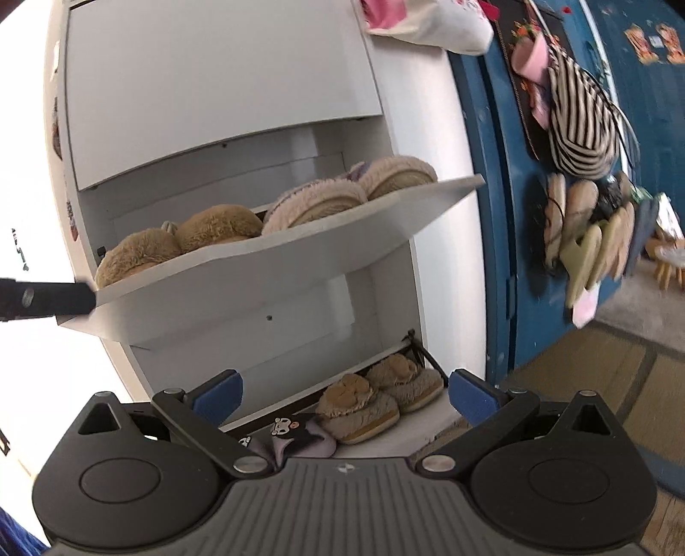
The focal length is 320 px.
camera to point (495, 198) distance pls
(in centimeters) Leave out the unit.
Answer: 62.4
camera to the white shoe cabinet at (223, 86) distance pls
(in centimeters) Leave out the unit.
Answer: 32.2
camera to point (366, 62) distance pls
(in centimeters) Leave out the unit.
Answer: 40.6
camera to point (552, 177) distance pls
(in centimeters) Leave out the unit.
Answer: 61.4
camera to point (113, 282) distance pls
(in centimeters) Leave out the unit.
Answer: 25.6
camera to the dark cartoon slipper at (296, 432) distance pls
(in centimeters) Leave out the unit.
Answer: 45.1
